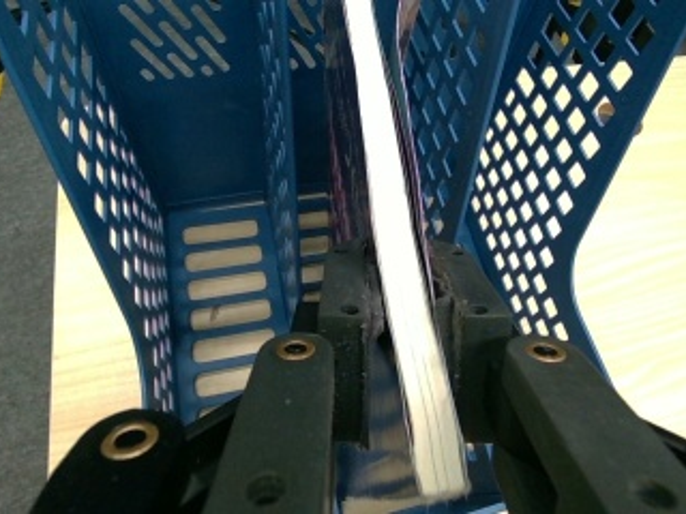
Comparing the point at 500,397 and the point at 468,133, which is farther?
the point at 468,133

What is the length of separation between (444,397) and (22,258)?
114.9cm

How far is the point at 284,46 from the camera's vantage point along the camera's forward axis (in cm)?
16.4

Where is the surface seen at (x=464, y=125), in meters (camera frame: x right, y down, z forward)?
(0.056, -0.061, 0.214)

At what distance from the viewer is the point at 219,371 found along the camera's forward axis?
328 millimetres

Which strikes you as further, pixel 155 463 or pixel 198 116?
pixel 198 116

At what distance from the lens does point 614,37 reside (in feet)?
0.73

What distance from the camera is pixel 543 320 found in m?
0.31

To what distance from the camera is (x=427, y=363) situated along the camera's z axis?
81 millimetres

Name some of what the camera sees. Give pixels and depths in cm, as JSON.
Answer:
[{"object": "blue perforated basket", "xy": [116, 215], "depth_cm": 23.0}, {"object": "magazine", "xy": [395, 266], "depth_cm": 8.8}]

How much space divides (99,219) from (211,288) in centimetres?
16.1

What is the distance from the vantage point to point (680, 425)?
0.34 meters

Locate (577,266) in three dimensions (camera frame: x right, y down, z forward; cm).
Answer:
(20.5, 0.8, 39.9)

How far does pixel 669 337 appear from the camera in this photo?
0.38 m

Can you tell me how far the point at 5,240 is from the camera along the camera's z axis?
3.309 feet

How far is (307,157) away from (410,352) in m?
0.30

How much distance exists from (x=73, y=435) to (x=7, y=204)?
96.6cm

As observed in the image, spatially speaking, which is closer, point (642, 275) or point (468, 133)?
point (468, 133)
